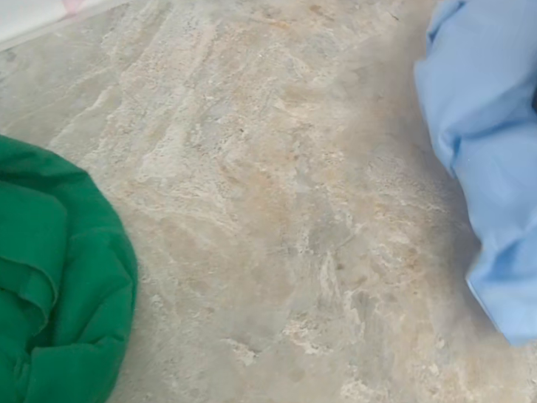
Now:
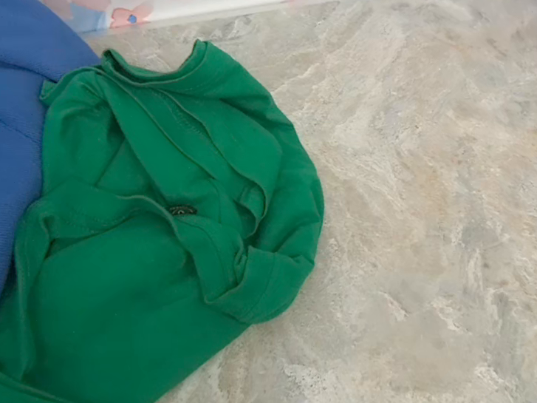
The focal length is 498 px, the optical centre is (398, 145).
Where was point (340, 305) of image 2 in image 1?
[174, 372]
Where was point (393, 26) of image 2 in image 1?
[199, 18]
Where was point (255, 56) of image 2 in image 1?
[26, 99]
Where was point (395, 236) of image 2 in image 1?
[231, 267]
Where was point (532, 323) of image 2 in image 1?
[397, 314]
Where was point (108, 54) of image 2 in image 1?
out of view
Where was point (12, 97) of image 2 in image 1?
out of view
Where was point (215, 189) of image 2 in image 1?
out of view
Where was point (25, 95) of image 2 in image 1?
out of view
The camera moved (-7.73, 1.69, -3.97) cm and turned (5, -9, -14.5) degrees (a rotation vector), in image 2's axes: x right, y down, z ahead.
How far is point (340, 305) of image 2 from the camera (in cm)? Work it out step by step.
Match in image 1: (174, 372)
Lens distortion: small, but non-square pixels can throw off triangulation
Depth ≈ 34.8 cm
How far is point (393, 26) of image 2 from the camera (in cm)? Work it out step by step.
Match in image 1: (199, 18)
Lens distortion: small, but non-square pixels can throw off triangulation
Depth ≈ 54.0 cm
